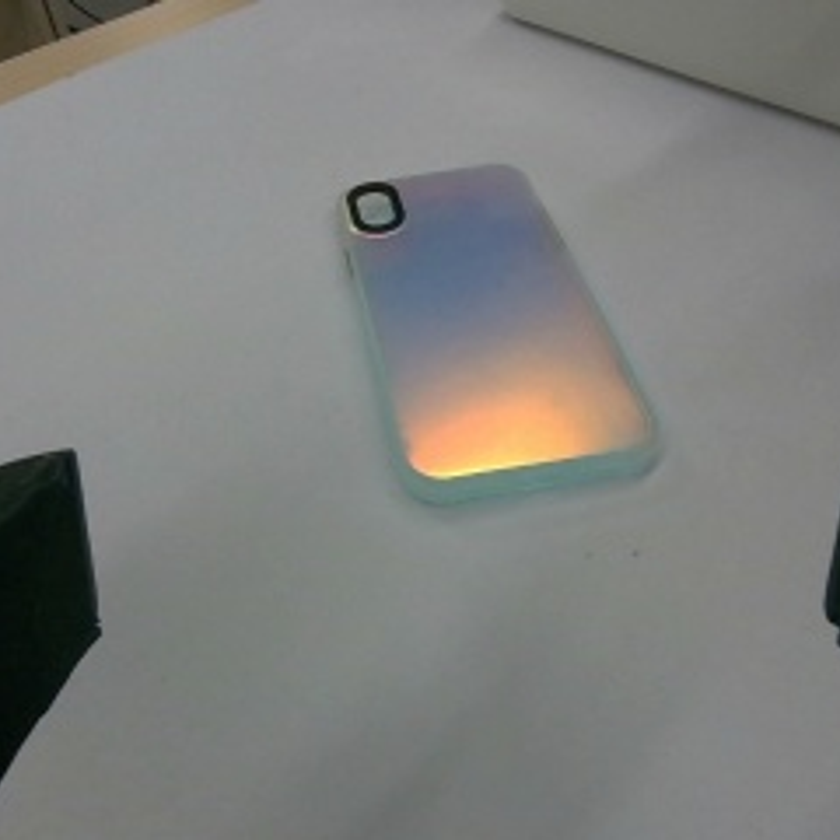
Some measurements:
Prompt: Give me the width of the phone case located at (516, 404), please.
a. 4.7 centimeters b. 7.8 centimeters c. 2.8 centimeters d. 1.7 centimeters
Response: b. 7.8 centimeters

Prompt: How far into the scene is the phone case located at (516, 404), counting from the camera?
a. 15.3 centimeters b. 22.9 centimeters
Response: b. 22.9 centimeters

